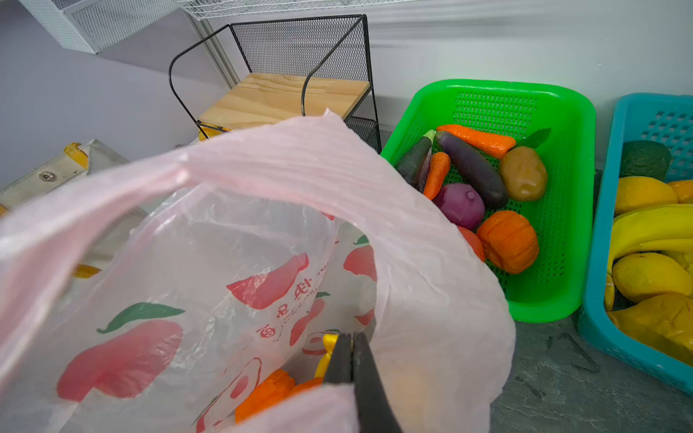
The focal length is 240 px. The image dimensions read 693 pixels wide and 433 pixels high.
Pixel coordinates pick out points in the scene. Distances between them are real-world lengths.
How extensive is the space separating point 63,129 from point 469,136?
2.705ft

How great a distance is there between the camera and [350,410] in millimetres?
60

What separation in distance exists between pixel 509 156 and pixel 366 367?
42.1cm

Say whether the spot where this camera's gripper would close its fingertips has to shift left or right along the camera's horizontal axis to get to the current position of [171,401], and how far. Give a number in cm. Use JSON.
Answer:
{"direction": "left", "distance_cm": 12.4}

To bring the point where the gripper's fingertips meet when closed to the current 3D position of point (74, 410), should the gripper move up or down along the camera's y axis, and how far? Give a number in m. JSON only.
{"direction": "down", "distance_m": 0.057}

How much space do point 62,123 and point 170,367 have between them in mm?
644

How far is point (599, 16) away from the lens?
1.018 feet

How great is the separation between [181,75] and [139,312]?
723mm

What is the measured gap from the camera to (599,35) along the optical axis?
1.057ft

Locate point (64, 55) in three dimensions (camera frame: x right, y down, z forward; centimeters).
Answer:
(-56.9, -28.5, 48.3)

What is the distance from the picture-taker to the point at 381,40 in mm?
468

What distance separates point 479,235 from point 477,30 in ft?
0.997

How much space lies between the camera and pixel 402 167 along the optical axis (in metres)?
0.377

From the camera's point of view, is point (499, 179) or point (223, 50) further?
point (223, 50)

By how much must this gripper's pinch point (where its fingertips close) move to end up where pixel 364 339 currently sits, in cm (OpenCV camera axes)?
(0.6, -0.7, -0.9)

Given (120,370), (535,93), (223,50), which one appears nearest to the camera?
(120,370)

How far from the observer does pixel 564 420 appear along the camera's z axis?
25.2 centimetres

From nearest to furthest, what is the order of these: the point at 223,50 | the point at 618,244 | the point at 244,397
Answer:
the point at 244,397
the point at 618,244
the point at 223,50

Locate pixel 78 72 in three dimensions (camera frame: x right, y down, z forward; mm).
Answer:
(-566, -266, 506)

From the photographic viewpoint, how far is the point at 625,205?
30.2cm

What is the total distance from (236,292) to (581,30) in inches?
20.02

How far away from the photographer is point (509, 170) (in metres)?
0.374

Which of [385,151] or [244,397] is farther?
[385,151]

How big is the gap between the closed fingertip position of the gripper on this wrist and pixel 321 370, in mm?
165

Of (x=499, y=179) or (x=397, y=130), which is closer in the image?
(x=499, y=179)

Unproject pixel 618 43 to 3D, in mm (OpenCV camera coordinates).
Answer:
(355, -204, 320)

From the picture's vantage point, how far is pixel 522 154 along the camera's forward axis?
1.229 ft
